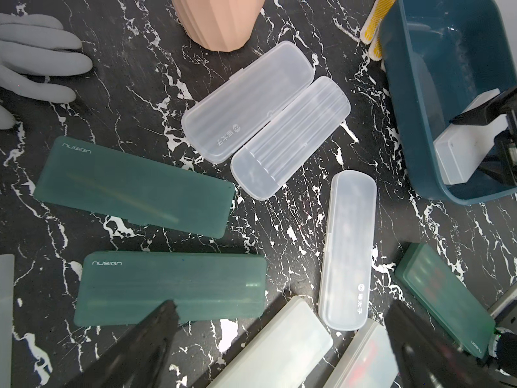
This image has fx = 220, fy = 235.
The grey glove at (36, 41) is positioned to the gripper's left.
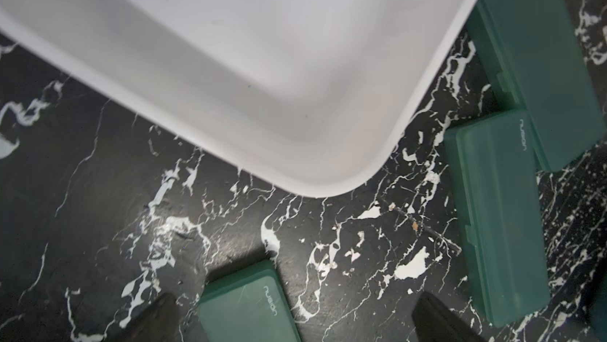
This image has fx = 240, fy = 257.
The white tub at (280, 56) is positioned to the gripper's left.
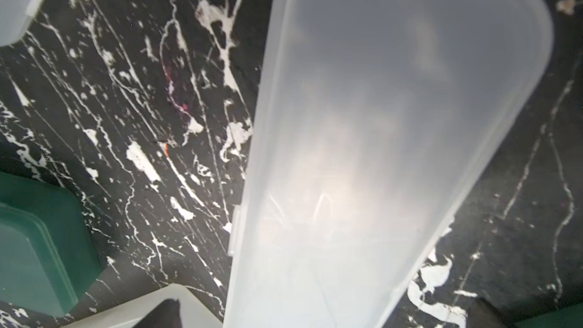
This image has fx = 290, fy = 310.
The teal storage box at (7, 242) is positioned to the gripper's left.
